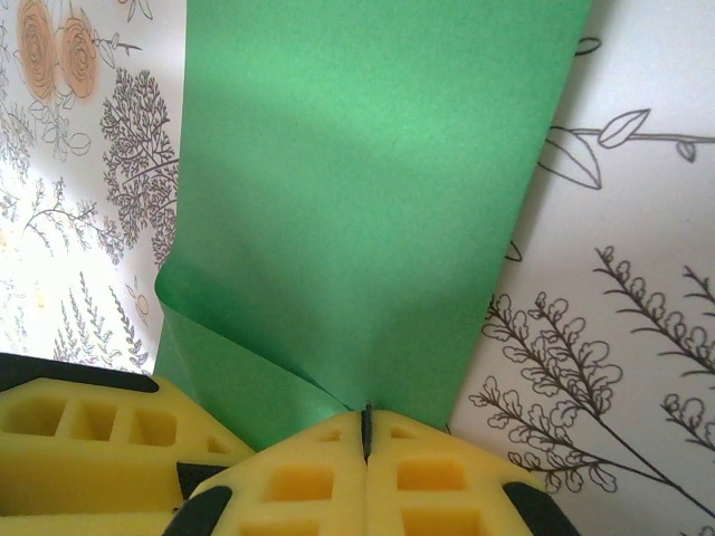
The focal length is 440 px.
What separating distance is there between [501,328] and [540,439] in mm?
20

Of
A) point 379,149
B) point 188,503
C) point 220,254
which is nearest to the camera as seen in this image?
point 188,503

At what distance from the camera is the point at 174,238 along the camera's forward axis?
0.434 ft

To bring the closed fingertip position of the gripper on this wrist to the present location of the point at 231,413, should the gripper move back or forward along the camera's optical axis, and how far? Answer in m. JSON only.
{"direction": "forward", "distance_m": 0.025}

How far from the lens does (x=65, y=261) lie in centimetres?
20.1

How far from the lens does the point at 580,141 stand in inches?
2.39

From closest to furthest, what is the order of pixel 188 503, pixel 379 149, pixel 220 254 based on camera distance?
pixel 188 503, pixel 379 149, pixel 220 254

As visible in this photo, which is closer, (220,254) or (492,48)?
(492,48)

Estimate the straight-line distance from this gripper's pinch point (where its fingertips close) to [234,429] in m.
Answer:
0.04

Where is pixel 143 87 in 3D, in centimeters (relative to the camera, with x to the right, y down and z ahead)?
(-6.5, -5.4, 13.0)

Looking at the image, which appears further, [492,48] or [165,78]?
[165,78]

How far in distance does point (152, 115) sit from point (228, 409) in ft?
0.29

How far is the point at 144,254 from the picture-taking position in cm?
14.9

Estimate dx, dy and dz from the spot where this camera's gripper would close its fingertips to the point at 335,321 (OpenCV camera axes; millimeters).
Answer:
(-7, -24, 2)

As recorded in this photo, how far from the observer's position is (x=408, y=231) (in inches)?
3.12

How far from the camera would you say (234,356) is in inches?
4.56

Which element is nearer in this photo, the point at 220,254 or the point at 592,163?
the point at 592,163

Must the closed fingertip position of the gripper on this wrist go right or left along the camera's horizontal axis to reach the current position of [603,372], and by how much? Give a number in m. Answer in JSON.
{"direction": "right", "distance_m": 0.035}

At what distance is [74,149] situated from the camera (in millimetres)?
170

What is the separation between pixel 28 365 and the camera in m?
0.10

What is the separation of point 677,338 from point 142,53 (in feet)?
0.48

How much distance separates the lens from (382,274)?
8.5cm

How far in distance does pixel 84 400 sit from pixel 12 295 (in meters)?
0.23

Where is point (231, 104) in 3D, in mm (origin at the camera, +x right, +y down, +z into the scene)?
(-31, -40, 105)

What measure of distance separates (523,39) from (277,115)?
5.4 cm

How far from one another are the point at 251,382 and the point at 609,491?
0.268ft

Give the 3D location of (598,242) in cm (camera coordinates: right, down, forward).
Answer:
(3.4, -0.4, 6.2)
